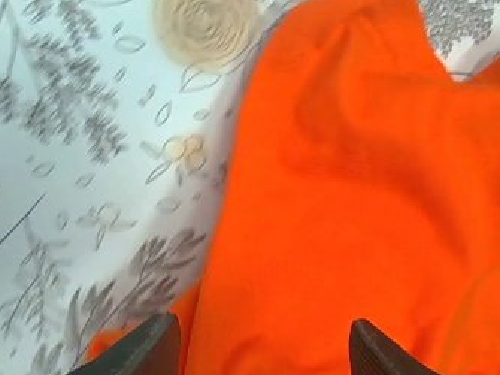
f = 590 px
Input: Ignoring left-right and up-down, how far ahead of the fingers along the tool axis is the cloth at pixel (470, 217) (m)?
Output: 0.089 m
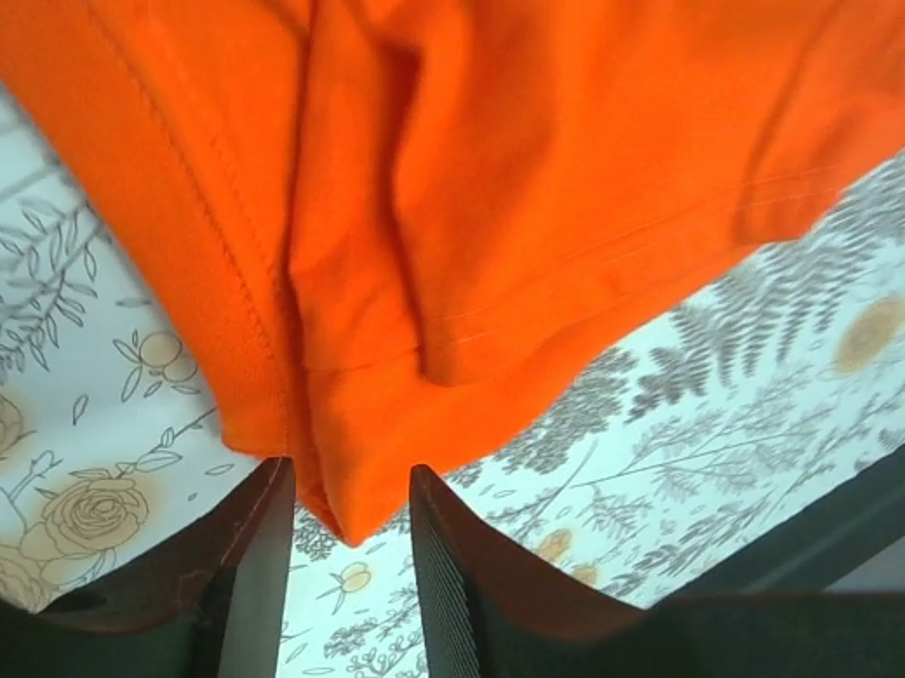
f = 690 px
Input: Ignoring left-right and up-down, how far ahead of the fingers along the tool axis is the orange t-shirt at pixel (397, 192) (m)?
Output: 0.052 m
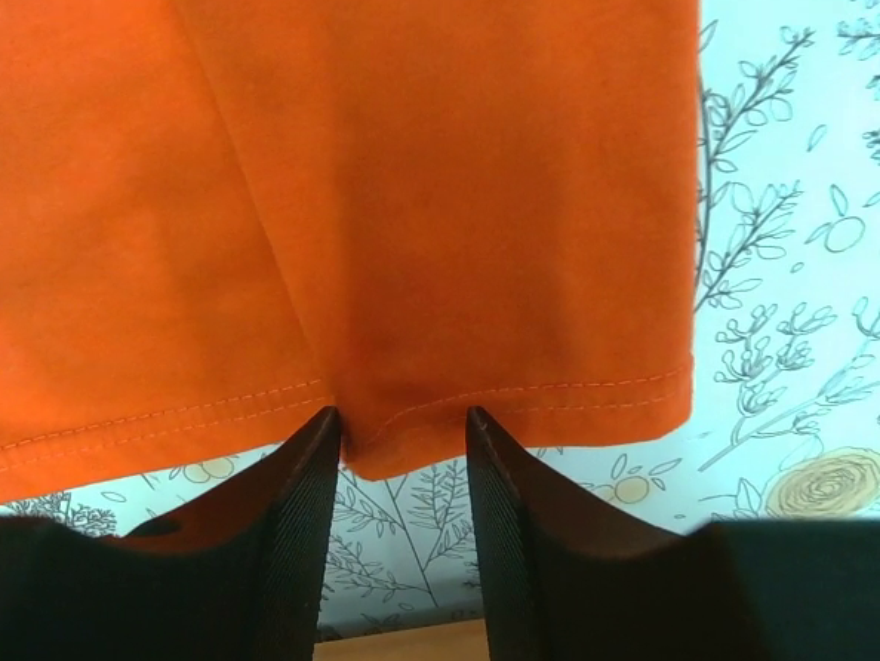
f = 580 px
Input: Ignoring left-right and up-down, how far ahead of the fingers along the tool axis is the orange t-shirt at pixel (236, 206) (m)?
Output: 0.023 m
